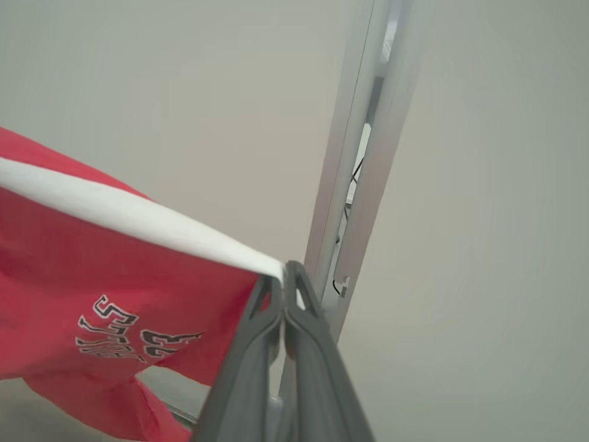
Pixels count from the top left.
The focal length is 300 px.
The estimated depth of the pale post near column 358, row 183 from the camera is 0.381 m.
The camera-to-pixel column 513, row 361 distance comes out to 0.354 m.
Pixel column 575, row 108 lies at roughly 0.292 m from the camera.
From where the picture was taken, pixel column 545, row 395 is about 0.347 m away.
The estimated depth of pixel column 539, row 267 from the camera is 0.328 m.
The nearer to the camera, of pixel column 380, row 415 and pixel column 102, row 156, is pixel column 380, row 415.
